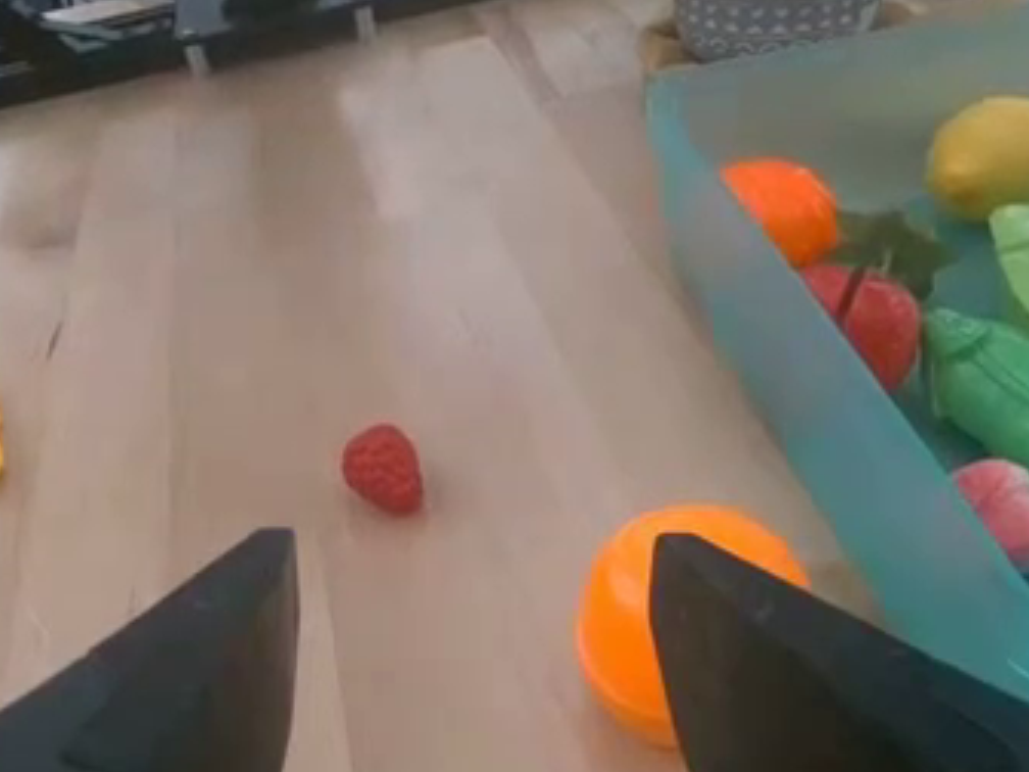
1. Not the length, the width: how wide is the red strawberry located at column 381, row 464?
~0.024 meters
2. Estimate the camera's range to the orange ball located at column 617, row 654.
~0.227 meters
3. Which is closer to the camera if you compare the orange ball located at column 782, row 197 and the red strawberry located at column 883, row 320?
The red strawberry
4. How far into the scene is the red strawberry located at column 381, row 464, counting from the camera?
~0.303 meters
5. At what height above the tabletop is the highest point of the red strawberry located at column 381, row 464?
~0.019 meters
